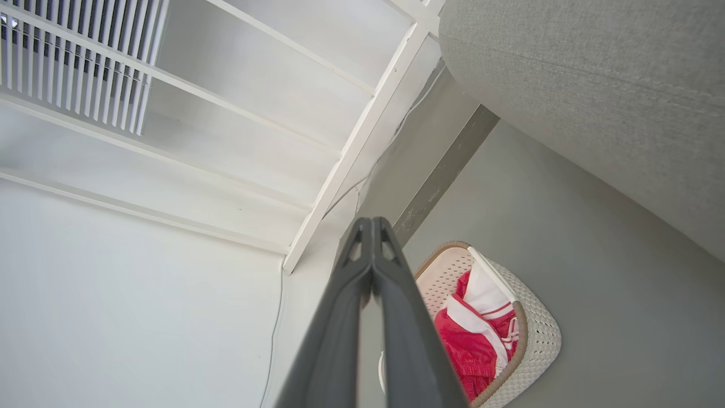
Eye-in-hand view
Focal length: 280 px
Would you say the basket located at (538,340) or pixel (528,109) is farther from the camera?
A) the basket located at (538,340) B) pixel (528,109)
A)
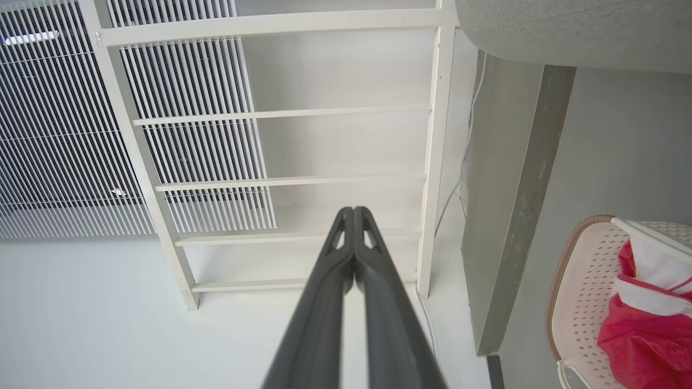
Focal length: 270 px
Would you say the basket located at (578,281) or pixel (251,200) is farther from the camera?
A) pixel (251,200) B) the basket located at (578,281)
A)
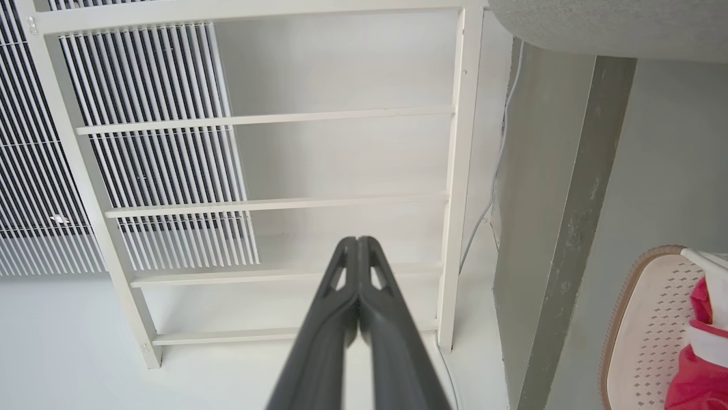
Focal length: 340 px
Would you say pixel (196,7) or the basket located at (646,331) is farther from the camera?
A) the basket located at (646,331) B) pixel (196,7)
B)
